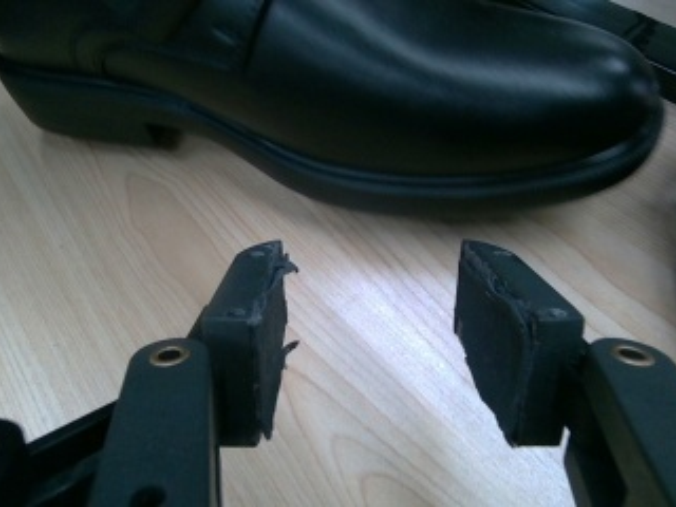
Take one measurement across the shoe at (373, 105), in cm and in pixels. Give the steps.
Physical size ≈ 25.9 cm
Edge pixels: (22, 105), (660, 105)
Size in pixels = 660 − 22 = 638 px
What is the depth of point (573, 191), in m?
0.153
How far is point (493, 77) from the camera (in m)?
0.141
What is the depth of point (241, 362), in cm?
7.4
